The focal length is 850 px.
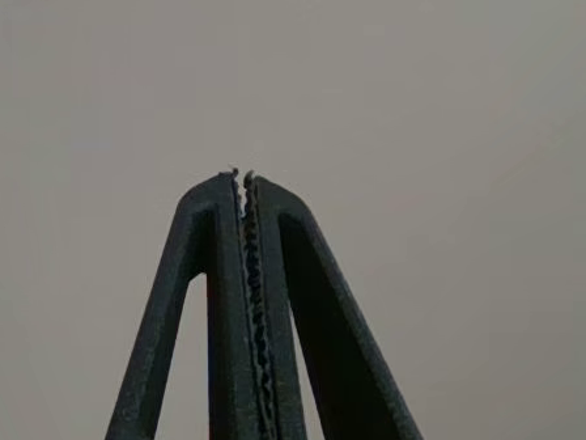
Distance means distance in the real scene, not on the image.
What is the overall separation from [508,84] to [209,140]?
0.163 meters

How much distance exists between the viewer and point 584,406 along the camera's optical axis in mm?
621

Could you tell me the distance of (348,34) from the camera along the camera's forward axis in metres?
0.450

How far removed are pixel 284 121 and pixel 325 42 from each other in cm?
4.8

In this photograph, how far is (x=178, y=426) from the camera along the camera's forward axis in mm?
553

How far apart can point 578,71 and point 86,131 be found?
26.6 centimetres

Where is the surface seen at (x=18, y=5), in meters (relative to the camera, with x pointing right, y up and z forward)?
(-0.138, 0.107, 0.410)

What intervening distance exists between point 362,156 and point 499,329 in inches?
6.45

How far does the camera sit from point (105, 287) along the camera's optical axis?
1.655 ft

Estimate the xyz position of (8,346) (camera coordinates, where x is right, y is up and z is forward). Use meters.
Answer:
(-0.182, -0.080, 0.515)

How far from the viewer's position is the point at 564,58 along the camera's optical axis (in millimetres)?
476

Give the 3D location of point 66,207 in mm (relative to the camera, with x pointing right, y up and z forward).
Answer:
(-131, 7, 471)

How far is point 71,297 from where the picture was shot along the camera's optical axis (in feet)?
1.653

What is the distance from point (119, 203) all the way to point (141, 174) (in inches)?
0.88

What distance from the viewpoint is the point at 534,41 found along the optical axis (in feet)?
1.539

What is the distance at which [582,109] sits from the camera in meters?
0.495

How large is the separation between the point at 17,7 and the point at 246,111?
132mm

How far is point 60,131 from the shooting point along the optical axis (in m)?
0.448
